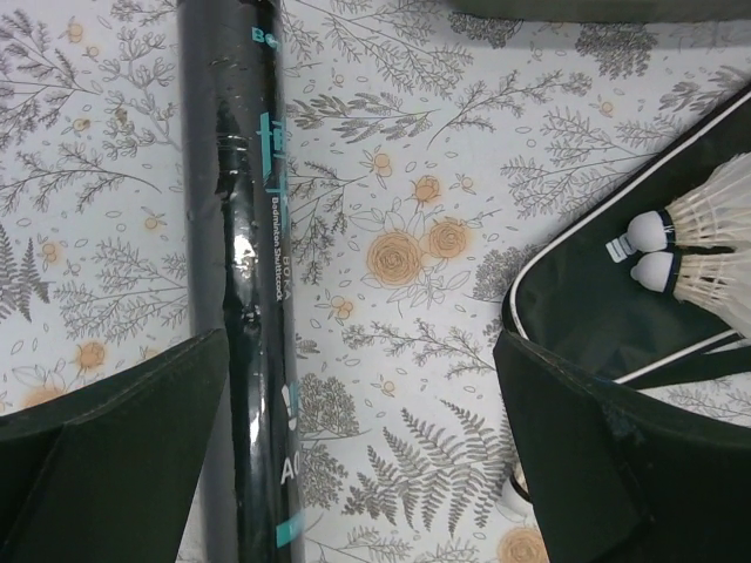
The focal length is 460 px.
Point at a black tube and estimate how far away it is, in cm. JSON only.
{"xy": [232, 100], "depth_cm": 27.1}
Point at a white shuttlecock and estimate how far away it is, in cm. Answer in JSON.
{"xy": [708, 217], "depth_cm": 28.1}
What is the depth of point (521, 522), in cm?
33.5
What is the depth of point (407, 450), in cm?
33.5
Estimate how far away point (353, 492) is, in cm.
33.5
